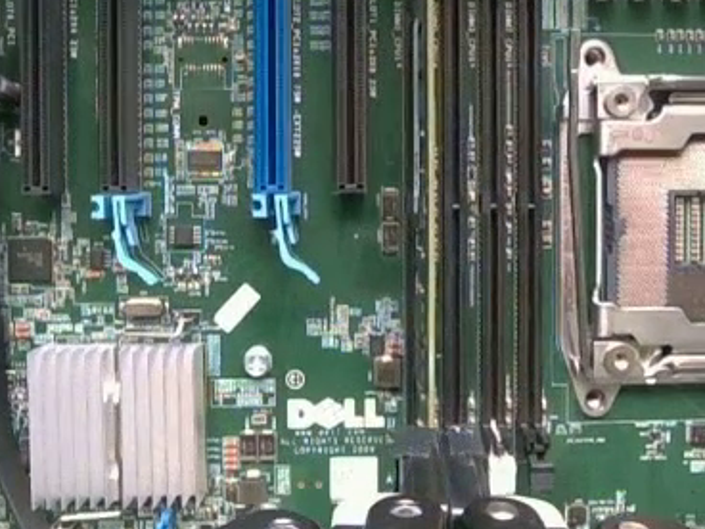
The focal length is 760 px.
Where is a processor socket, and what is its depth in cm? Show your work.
Position in the image: (704, 200)
Opposite edges: (699, 77), (699, 382)
Size in the image = 382 − 77 = 305 px
Real size ≈ 8.4 cm
Distance = focal length × real size ÷ size in the image = 760 × 8.4 ÷ 305 = 20.9 cm
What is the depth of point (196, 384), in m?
0.20
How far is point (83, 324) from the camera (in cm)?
20.6
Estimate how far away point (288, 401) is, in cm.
20.7
